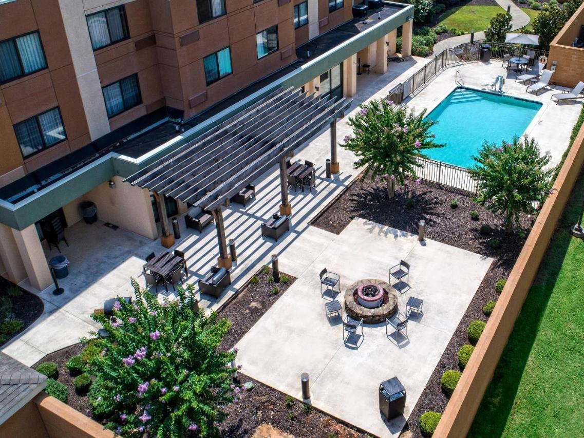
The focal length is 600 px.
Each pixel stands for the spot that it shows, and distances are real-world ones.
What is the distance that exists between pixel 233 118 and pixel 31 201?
8.47m

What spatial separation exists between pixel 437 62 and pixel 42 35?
25338 millimetres

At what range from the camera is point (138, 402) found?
13554 mm

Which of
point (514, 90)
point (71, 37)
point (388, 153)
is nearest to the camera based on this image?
point (71, 37)

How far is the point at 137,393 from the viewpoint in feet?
44.0

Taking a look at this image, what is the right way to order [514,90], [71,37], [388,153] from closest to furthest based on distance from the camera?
1. [71,37]
2. [388,153]
3. [514,90]

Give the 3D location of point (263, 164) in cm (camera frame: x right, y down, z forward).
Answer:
(-104, -202, 2216)

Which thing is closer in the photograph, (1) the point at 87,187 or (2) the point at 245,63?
(1) the point at 87,187

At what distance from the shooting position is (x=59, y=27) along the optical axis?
20225mm

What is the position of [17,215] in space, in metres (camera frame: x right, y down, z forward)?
(-8.93, -0.12, 19.56)

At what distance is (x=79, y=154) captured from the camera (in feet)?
72.9

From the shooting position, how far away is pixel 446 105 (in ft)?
113

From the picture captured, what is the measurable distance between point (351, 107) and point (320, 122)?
30.2 feet

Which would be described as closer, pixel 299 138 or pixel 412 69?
pixel 299 138

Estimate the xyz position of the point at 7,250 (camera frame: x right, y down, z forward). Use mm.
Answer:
(-10016, 1120, 21147)

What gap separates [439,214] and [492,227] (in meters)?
2.14

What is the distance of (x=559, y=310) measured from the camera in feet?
66.8

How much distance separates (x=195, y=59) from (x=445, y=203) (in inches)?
464

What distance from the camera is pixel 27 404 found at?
1485cm

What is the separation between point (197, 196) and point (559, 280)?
13.2 m

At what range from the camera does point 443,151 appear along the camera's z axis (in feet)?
99.6

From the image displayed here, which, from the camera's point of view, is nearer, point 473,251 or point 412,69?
point 473,251

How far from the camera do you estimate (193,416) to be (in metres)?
13.7
